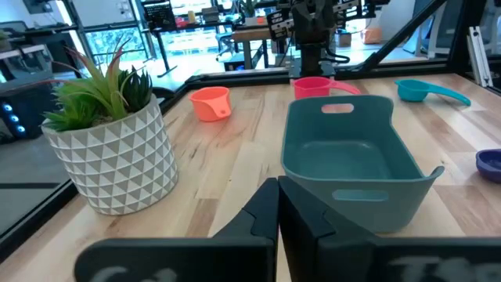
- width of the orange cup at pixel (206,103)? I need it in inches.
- around 3.0 inches
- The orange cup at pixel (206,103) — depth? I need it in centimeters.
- around 52.7 centimeters
